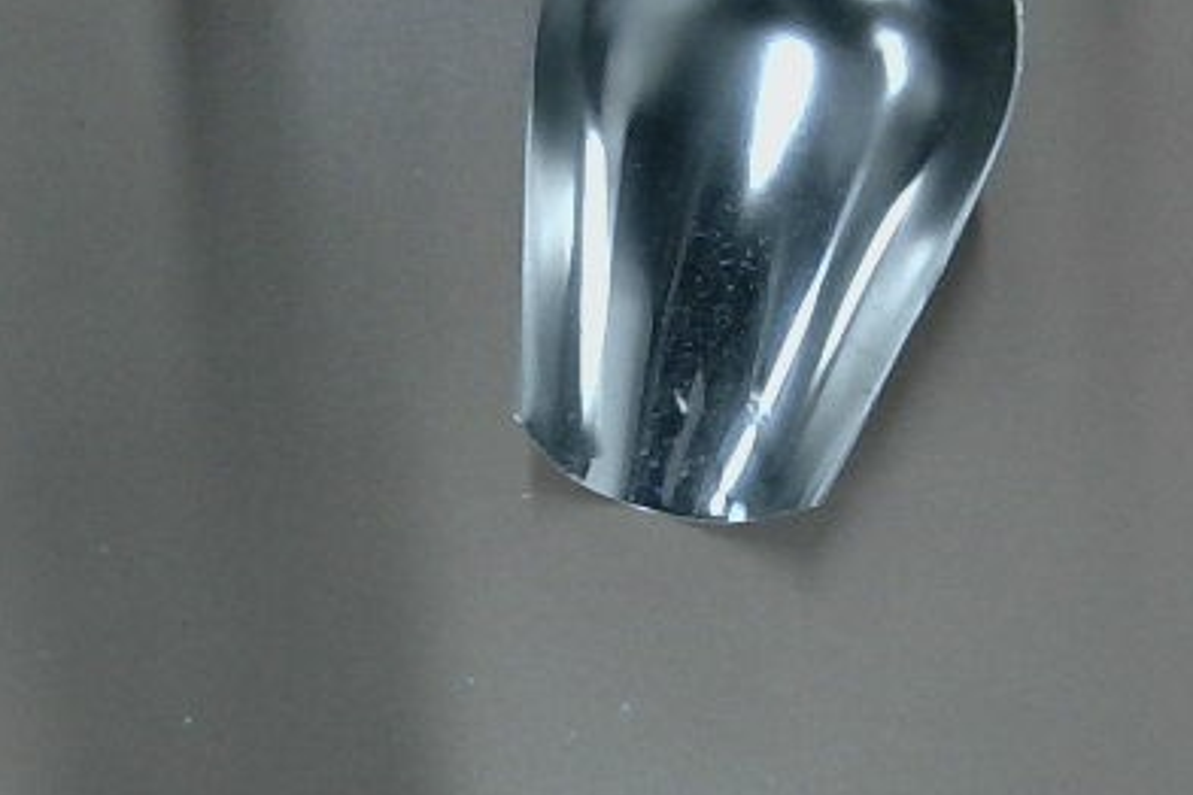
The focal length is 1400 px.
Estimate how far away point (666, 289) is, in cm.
29.9
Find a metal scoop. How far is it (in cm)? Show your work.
Location: (778, 71)
Endpoints: (531, 112), (972, 200)
Apparent size = √((972 − 531)² + (200 − 112)²) = 450 px
Actual size ≈ 9.3 cm
Distance from the camera = focal length × actual size / apparent size = 1400 × 9.3 / 450 = 28.9 cm
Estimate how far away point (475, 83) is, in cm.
31.6
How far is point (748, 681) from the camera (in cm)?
32.4
